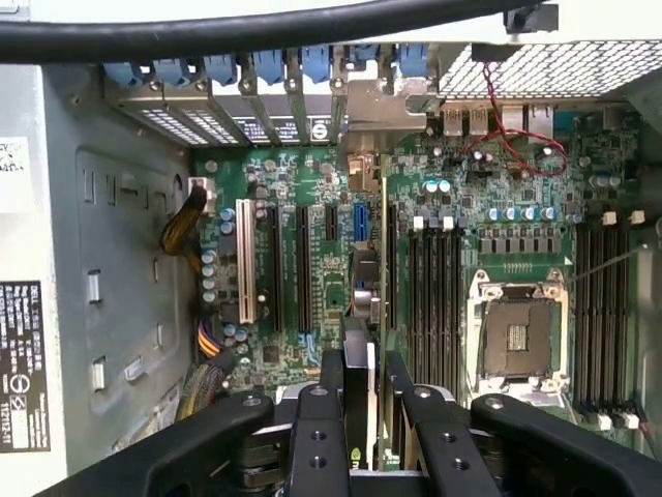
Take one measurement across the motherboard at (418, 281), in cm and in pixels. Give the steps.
Actual span ≈ 31.4 cm
Edges: (200, 295), (630, 269)
Span in the image = √((630 - 200)² + (295 - 269)²) = 431 px
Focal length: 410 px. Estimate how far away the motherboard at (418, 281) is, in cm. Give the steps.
Depth = focal length × actual span / span in the image = 410 × 31.4 / 431 = 29.9 cm
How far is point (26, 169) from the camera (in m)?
0.144
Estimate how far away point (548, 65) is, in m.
0.200
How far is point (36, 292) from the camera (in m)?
0.147
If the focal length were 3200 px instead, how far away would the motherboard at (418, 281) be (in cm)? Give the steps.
Depth = focal length × actual span / span in the image = 3200 × 31.4 / 431 = 233.1 cm
